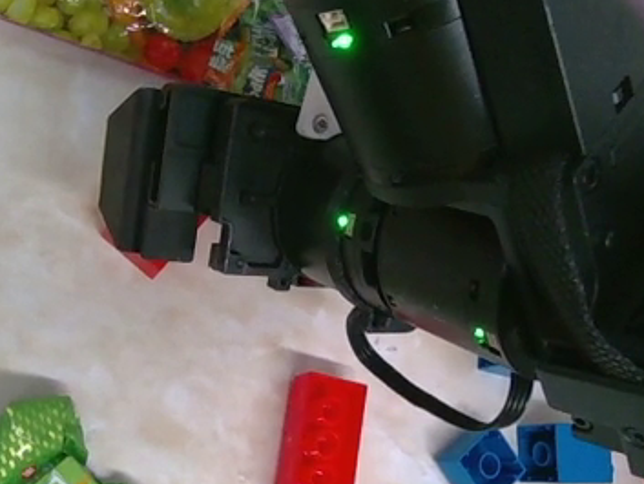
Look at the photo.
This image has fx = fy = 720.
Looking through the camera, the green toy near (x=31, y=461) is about 28 cm away.
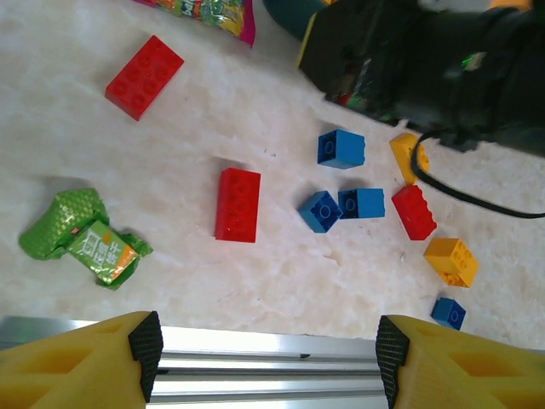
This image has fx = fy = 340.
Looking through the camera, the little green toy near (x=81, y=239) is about 24 cm away.
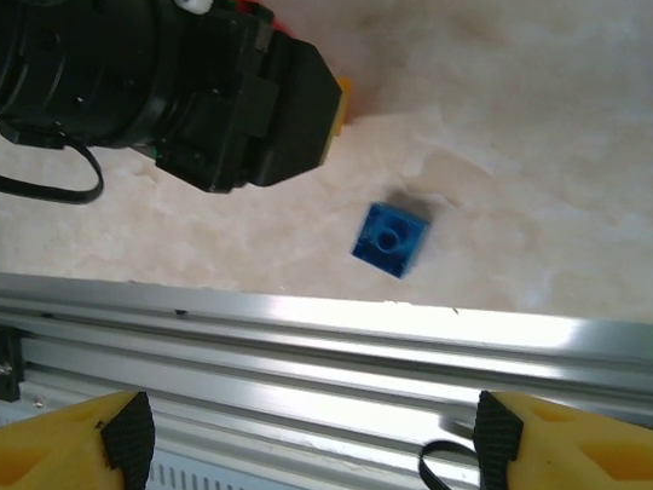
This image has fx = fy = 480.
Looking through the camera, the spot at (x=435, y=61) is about 26 cm away.
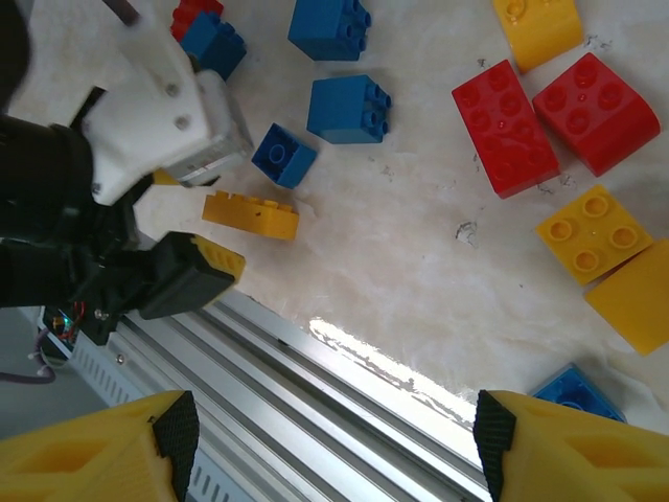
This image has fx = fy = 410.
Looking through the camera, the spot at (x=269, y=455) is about 30 cm away.
